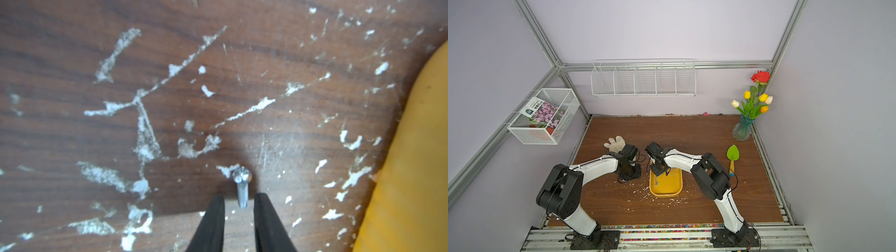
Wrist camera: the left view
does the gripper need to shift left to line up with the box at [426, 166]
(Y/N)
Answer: N.
